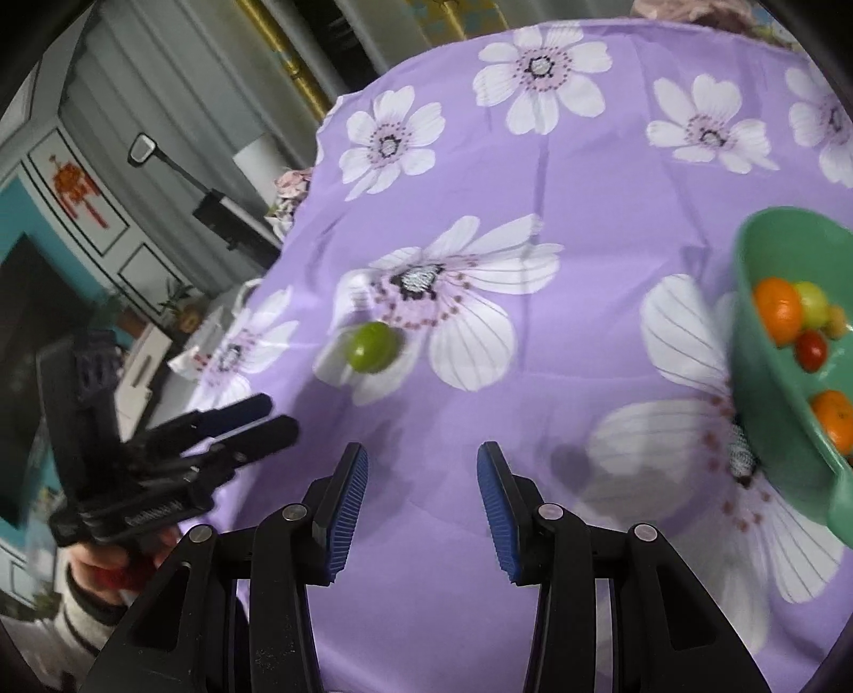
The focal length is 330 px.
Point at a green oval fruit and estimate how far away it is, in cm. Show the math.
Location: (374, 345)
Edges: (352, 368), (392, 329)
Apparent span = √((392 − 352)² + (368 − 329)²) = 56 px
True span ≈ 4.3 cm
Distance = focal length × true span ÷ apparent span = 330 × 4.3 ÷ 56 = 25.3 cm
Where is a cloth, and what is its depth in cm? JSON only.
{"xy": [537, 200], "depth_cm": 30.0}
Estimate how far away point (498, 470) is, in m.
0.097
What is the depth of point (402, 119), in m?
0.475
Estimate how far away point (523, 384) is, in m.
0.197
